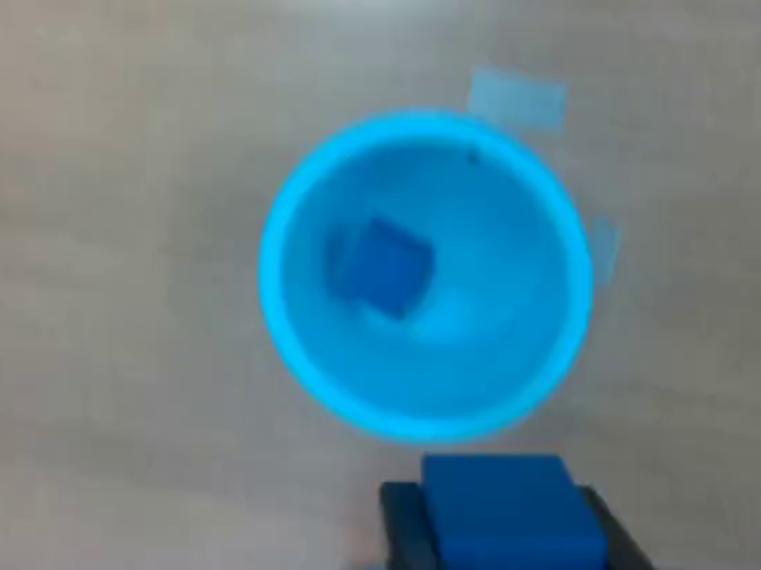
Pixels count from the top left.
Q: Which lies at a shorter distance from the camera: the light blue plastic cup-shaped tub or the dark blue cube located at (x=503, y=511)?
A: The dark blue cube
Q: The light blue plastic cup-shaped tub: how wide (inches)? Roughly is fine.
A: About 4 in
